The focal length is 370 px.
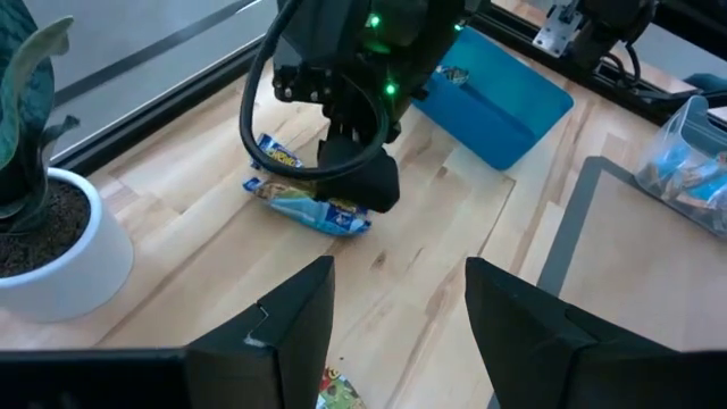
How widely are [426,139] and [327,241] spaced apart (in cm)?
19.7

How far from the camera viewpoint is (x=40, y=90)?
195 millimetres

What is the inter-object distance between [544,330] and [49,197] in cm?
32.5

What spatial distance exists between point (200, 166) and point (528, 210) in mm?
373

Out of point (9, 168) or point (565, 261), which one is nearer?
point (9, 168)

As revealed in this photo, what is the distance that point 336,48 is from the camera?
20.6cm

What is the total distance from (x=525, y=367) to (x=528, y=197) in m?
0.414

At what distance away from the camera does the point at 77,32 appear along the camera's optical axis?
1.632 metres

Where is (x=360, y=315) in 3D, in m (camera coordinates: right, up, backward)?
(-0.005, -0.096, -0.330)

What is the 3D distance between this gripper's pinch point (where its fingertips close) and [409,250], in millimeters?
270

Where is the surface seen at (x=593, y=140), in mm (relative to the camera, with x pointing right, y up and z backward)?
(332, 99, -534)

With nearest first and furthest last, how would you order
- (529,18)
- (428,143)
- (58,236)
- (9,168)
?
(9,168)
(58,236)
(428,143)
(529,18)

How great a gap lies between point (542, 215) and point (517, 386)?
1.322 feet

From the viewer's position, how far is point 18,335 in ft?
0.893

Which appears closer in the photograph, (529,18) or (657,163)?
(657,163)

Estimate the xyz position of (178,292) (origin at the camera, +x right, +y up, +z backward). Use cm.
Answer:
(-16.0, -7.2, -31.1)

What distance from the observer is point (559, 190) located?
46.4cm

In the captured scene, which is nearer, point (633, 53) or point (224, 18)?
point (633, 53)

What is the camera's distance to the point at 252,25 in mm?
1898

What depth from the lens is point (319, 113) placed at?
0.456 meters

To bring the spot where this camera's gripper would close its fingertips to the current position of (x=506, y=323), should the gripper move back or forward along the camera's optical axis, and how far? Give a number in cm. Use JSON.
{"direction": "back", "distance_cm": 3.0}

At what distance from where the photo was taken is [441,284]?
1.190 feet

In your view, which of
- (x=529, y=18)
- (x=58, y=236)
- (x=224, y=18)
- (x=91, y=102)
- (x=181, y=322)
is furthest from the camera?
(x=224, y=18)

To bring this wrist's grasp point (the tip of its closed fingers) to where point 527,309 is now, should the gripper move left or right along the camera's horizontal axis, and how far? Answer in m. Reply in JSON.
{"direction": "right", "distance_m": 0.022}

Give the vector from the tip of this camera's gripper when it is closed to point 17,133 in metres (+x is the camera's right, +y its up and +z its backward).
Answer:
(-0.154, 0.050, -0.041)

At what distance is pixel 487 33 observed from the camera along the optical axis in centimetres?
63.7

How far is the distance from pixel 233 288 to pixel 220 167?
13.5 centimetres
